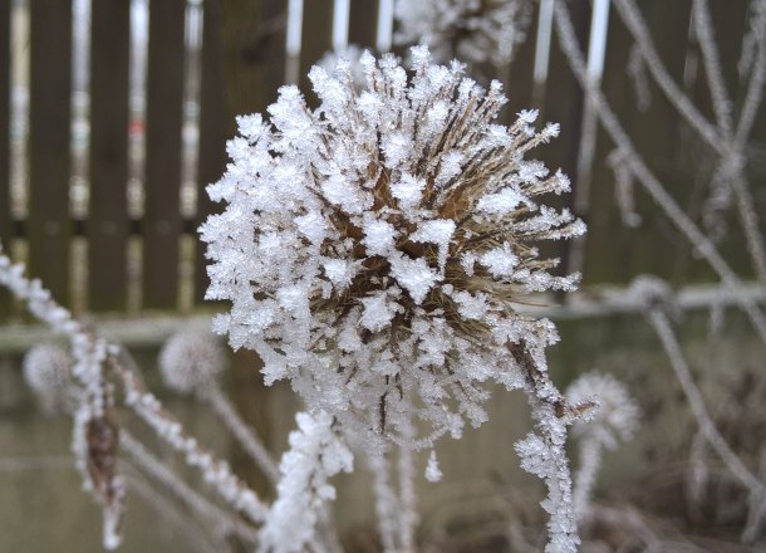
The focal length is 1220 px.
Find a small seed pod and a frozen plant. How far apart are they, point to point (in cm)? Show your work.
Small seed pod: at (607, 411), depth ≈ 63.2 cm
Frozen plant: at (202, 381), depth ≈ 60.1 cm
Offset across the image ≈ 20.7 cm
Depth offset = 63.2 − 60.1 = 3.1 cm
Total distance = √(offset across the image² + depth offset²) = √(20.7² + 3.1²) = 20.9 cm
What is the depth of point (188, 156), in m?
0.761
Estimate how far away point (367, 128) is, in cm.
33.2
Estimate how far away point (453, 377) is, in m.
0.334
